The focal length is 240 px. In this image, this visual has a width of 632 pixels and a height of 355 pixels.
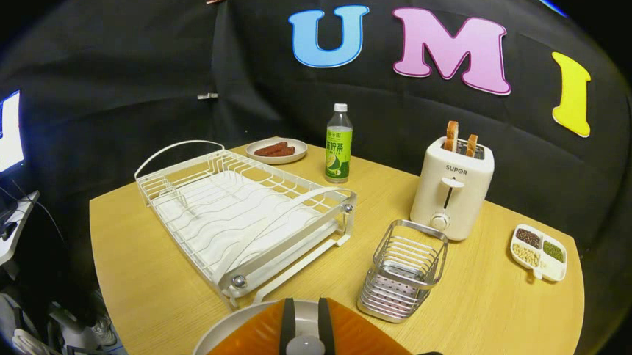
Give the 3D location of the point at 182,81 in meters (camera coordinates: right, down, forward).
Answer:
(-0.567, -0.503, 0.857)

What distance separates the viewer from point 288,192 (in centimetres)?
51.2

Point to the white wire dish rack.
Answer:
(245, 215)

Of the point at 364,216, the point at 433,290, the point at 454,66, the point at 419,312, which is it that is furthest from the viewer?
the point at 454,66

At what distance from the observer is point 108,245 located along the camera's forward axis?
322 mm

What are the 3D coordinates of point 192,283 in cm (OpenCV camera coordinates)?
(-17.1, 16.3, 27.0)

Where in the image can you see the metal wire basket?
(404, 278)

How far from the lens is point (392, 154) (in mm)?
726

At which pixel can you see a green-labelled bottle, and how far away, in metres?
(339, 146), 0.525 metres

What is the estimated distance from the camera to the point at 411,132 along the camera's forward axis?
67.1 centimetres

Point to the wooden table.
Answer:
(494, 329)

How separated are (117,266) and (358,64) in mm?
842

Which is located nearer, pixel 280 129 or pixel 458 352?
pixel 458 352

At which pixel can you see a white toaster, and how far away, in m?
[452, 185], 0.324 m

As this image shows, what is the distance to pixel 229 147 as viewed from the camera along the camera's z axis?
1.076m

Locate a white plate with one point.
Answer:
[220,332]

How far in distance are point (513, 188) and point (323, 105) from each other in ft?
2.252

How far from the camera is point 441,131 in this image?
0.619 meters

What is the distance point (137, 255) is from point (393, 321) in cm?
41.2

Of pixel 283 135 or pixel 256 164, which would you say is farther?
pixel 283 135

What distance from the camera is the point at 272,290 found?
27.2 centimetres

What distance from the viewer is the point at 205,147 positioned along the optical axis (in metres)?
1.043

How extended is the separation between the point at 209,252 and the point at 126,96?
863 mm
